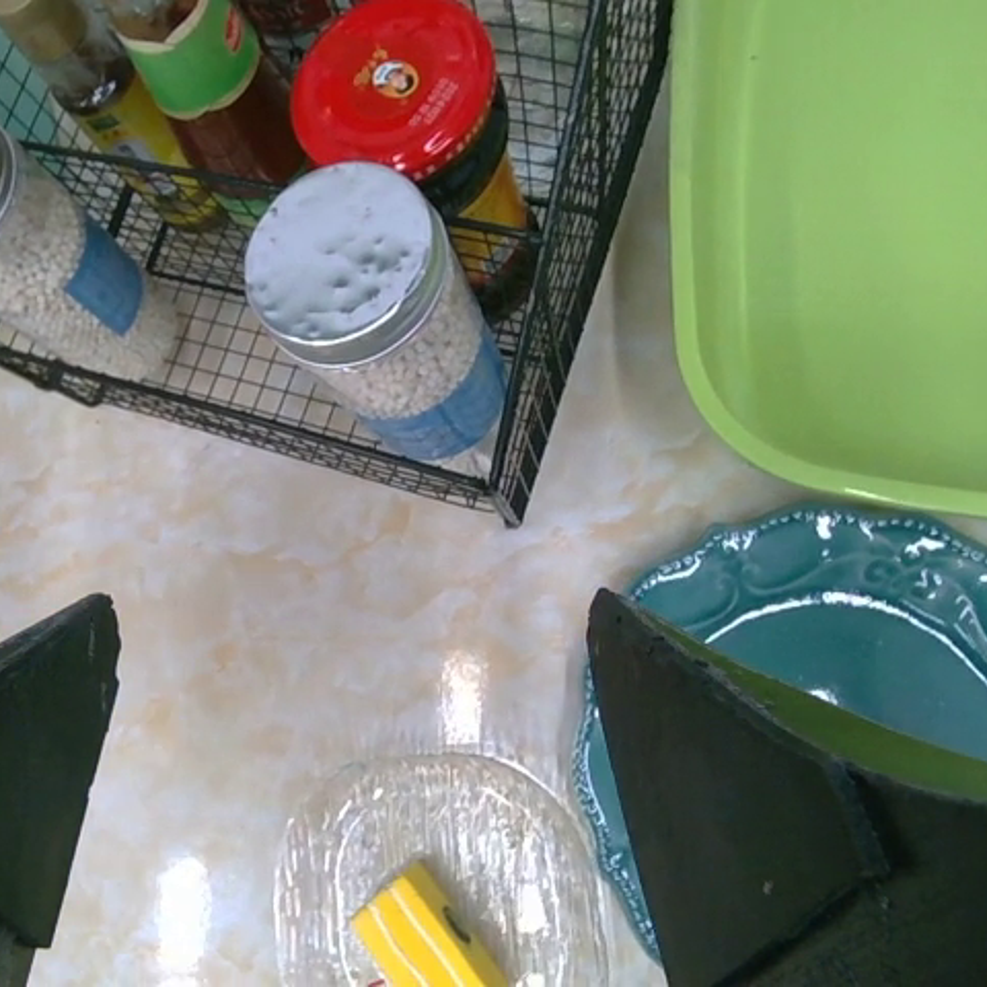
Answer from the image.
**So if I just push forward from here, do I pass within 4 centimetres of the rack at <578, 62>? True or false?**
false

**Compute the distance along the gripper's forward axis from the finger tips to the rack at <578, 62>. Roughly is fine. Don't use digits.**
sixteen centimetres

**Find: distance between gripper tips and the red-lidded jar at <397, 87>. Roughly is fine. Don't use digits.**
eighteen centimetres

**How far does the teal plate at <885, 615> sit to either side of the jaws? Roughly is fine. Don't use digits.**
twenty-one centimetres right

